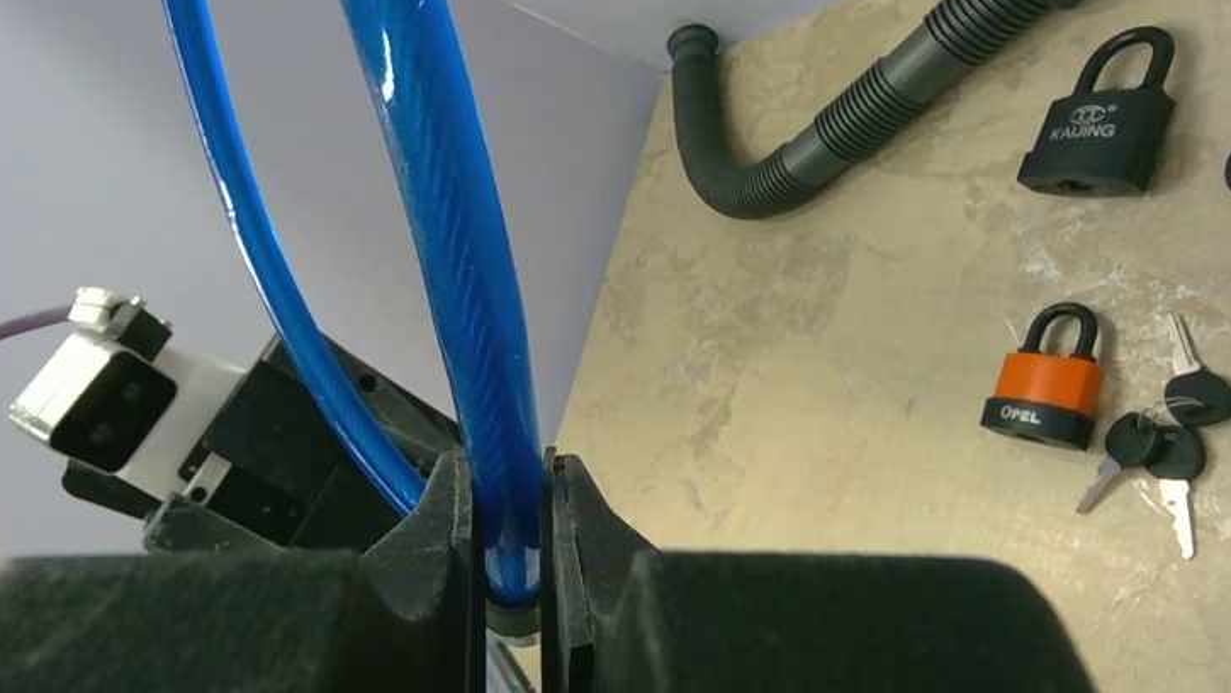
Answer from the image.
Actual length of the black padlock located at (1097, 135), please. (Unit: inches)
3.6 inches
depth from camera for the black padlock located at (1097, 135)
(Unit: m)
0.363 meters
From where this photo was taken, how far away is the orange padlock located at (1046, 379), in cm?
35.6 centimeters
